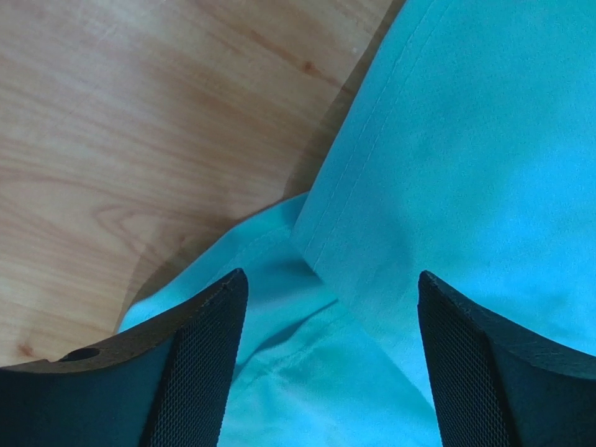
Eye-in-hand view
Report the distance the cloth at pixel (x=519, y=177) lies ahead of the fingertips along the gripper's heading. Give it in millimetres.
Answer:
41 millimetres
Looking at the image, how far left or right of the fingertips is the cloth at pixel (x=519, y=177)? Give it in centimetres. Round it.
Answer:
Right by 8 centimetres
